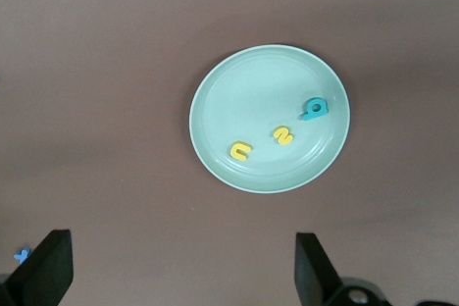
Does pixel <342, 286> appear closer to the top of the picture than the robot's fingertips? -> No.
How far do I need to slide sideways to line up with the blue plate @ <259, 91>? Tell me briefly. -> From here, 73 mm right.
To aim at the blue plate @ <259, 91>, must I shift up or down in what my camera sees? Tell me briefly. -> Direction: up.
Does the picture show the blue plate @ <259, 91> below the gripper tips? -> No.
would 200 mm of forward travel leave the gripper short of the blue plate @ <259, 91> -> Yes
